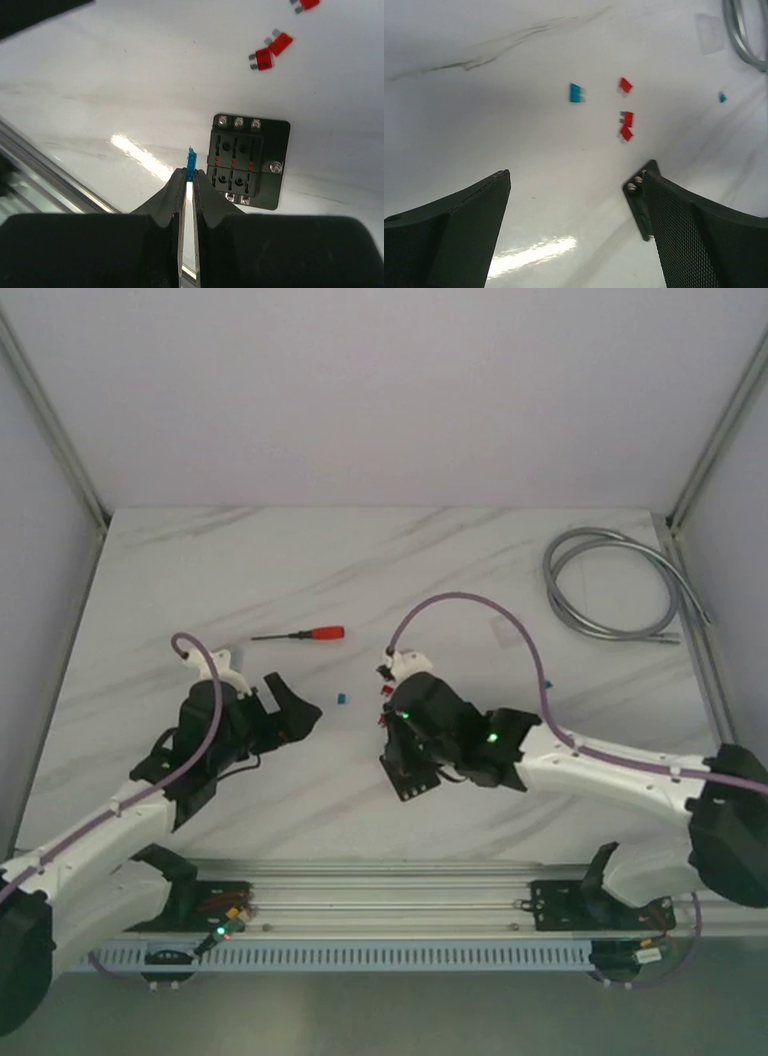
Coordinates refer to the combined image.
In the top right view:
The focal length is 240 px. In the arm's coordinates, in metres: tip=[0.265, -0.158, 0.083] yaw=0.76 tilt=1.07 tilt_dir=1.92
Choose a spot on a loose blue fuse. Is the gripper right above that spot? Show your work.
Loose blue fuse: pixel (576, 93)
Where the gripper would land: (519, 169)
Offset right in the picture ≈ 0.060 m
Offset up in the picture ≈ 0.077 m
Picture right, in the arm's axes = (cos(yaw), sin(yaw)) = (cos(0.76), sin(0.76)) = (0.725, 0.689)
Picture up, in the arm's axes = (-sin(yaw), cos(yaw)) = (-0.689, 0.725)
Move = offset right · picture right + offset up · picture up = 0.060 · (0.725, 0.689) + 0.077 · (-0.689, 0.725) = (-0.010, 0.097) m
Goal = tip + move = (0.265, -0.158) + (-0.010, 0.097) = (0.255, -0.061) m
Distance to move = √((-0.010)² + 0.097²) = 0.098 m
Lined up (within 0.02 m)? 0.098 ≥ 0.02, so no
